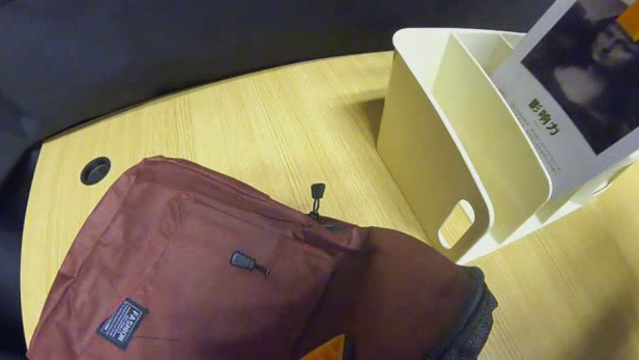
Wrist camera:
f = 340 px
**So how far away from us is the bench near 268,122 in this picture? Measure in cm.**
47.9 cm

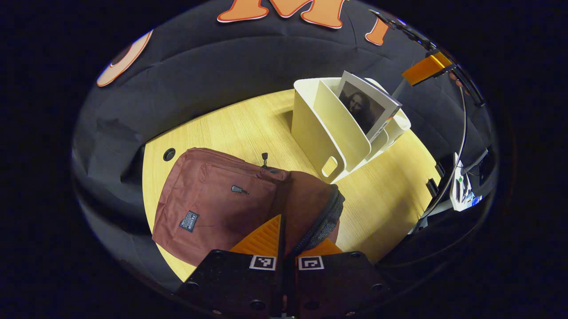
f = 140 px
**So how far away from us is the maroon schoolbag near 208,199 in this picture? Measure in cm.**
26.3 cm

